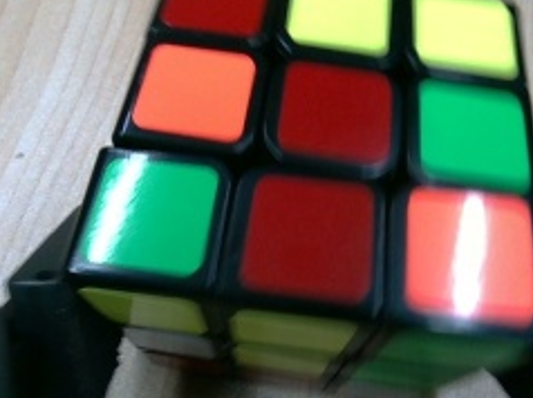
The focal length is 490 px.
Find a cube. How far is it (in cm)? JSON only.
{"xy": [332, 126], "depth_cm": 6.2}
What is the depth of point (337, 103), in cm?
6.3
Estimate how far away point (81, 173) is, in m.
0.126
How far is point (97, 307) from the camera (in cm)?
6.8
